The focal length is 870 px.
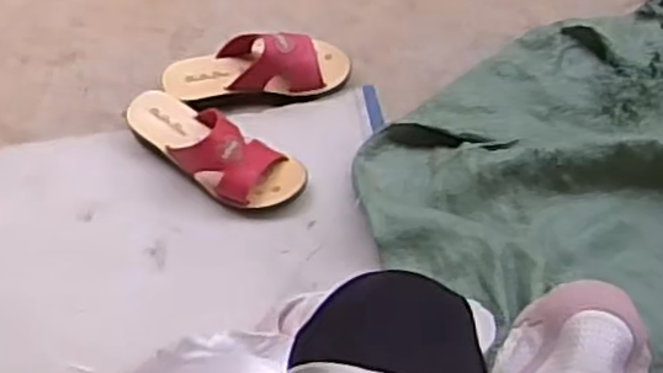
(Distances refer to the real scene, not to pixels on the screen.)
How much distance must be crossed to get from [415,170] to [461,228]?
112mm

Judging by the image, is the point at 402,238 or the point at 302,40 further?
the point at 302,40

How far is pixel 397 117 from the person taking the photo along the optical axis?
3.538 feet

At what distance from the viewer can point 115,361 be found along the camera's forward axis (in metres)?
0.928

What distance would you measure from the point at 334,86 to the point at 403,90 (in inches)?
3.48

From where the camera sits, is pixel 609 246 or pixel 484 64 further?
pixel 484 64

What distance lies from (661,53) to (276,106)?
1.638 feet

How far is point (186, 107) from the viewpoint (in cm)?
106.6

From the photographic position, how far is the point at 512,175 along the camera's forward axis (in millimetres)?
1018

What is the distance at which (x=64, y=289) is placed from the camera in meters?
0.979

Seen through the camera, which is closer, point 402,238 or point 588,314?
point 588,314

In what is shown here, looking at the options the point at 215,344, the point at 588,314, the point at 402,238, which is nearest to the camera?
the point at 588,314

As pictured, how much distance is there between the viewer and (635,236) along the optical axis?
100.9 cm

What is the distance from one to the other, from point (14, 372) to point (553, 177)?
64.1 cm

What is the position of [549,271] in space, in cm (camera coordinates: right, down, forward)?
(24.1, 9.4, 96.1)

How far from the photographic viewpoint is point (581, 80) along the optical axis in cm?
110.6

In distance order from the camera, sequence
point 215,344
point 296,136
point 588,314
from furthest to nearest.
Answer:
point 296,136
point 215,344
point 588,314

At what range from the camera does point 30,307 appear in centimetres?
96.9

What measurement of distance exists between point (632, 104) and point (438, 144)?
25.1 centimetres

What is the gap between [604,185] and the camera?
103.2 cm

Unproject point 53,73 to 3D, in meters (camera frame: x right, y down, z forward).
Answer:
(-0.355, -0.145, 1.125)

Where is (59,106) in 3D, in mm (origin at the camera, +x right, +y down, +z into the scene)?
(-338, -100, 1097)

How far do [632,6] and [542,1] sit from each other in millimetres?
126
